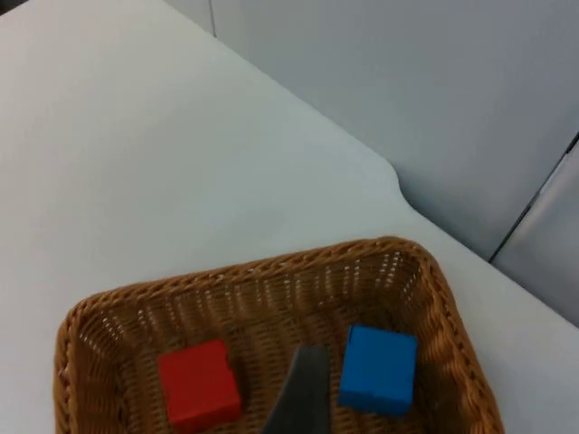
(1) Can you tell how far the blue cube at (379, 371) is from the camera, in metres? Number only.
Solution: 0.393
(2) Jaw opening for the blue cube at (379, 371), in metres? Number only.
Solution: 0.050
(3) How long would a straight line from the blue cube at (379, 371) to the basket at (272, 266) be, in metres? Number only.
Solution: 0.112
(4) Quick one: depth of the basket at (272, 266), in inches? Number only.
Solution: 17.0
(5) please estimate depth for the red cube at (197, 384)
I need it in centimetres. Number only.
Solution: 38.8
